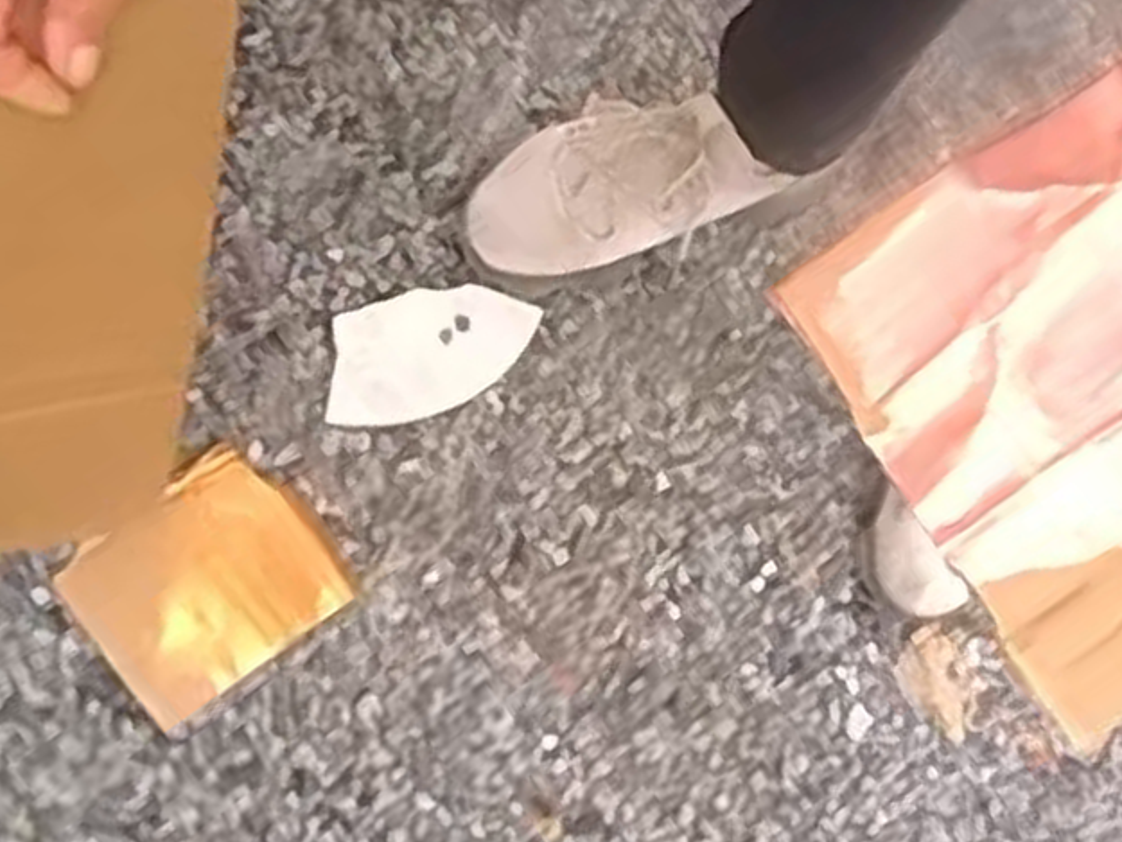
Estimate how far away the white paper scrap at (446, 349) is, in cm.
88.7
